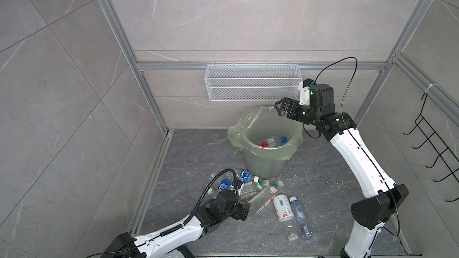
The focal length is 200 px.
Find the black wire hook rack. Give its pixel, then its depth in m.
(422, 123), 0.770 m
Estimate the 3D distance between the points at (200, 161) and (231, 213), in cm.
47.1
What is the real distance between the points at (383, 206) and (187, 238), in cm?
50.2
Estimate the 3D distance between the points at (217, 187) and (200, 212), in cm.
31.8
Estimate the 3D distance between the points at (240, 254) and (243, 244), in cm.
3.6
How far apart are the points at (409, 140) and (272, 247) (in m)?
0.75
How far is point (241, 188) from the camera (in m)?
0.77
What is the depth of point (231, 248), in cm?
80.2
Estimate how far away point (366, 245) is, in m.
0.58
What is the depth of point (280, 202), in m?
0.86
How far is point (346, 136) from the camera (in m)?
0.52
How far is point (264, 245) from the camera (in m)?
0.81
